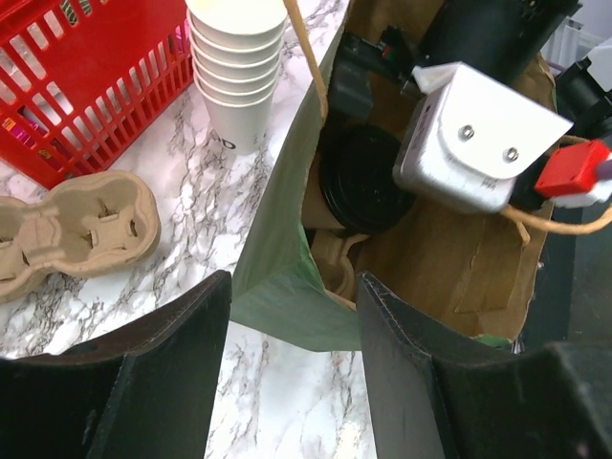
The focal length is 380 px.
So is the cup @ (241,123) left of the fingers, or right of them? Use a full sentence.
With respect to the fingers, the cup @ (241,123) is located on the left.
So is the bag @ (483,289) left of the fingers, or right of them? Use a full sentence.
With respect to the fingers, the bag @ (483,289) is located on the right.
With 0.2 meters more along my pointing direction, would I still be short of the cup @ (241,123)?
Yes
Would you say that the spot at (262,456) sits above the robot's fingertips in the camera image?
No.
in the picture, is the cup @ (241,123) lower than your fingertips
No.
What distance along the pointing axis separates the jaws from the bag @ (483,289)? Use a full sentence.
The forward distance from the fingertips along the gripper's axis to the bag @ (483,289) is 4.3 centimeters.
